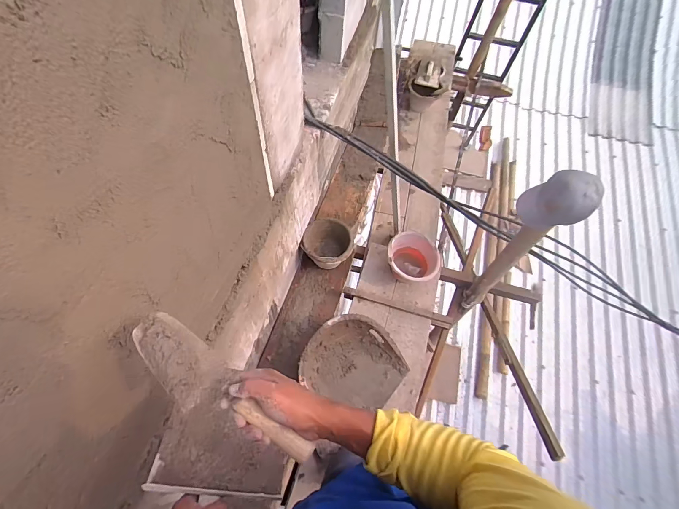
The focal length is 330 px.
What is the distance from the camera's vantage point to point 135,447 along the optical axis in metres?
0.661

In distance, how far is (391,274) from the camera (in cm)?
169.6

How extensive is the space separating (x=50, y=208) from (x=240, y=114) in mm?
443

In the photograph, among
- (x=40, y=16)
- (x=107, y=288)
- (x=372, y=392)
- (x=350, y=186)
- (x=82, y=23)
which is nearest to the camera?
(x=40, y=16)

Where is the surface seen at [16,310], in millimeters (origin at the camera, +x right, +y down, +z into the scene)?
(-350, 61, 360)

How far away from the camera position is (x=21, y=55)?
30.3 cm

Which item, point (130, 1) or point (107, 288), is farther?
point (107, 288)

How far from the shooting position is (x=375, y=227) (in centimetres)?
194.9

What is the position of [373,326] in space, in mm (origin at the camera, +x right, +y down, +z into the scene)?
(150, 323, 1485)

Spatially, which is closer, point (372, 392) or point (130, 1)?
point (130, 1)

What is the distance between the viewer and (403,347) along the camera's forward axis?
1534mm

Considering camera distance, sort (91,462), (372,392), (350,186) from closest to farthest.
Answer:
(91,462)
(372,392)
(350,186)

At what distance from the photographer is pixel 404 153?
234.1cm

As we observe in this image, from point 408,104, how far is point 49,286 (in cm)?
247.9

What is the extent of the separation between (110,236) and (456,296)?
1.891 meters

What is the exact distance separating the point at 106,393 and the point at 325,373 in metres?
1.011

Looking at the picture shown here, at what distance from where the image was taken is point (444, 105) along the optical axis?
2314 mm

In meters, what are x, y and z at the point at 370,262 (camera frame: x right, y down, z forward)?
(0.165, 0.044, 1.771)

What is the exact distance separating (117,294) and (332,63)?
143.6cm

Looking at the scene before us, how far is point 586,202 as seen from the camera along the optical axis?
1139 mm

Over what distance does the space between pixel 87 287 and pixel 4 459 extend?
0.212 m

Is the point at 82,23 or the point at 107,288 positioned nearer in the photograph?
the point at 82,23

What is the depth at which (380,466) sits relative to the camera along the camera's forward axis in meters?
0.424
